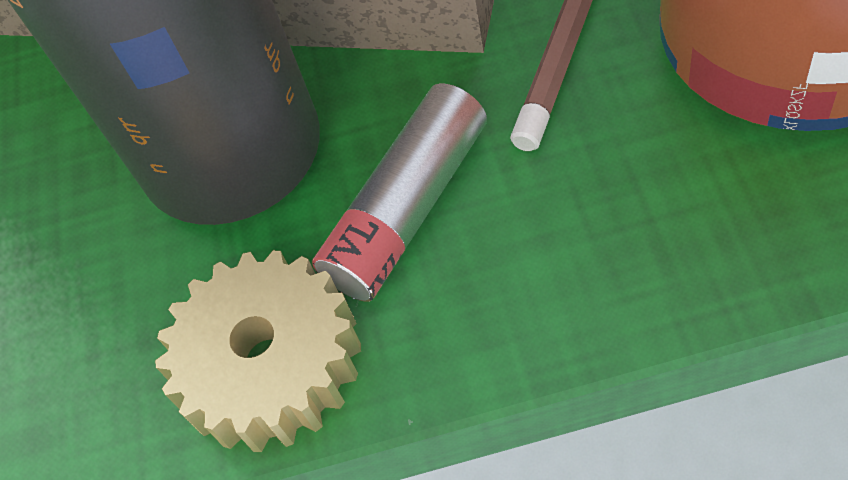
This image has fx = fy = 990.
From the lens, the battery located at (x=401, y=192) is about twenty-nine centimetres away.
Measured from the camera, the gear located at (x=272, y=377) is twenty-seven centimetres away.
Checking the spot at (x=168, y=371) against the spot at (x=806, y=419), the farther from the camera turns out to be the spot at (x=806, y=419).
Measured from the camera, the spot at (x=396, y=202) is twenty-nine centimetres away.
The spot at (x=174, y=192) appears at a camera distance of thirty centimetres.
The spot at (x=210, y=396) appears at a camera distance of twenty-seven centimetres.
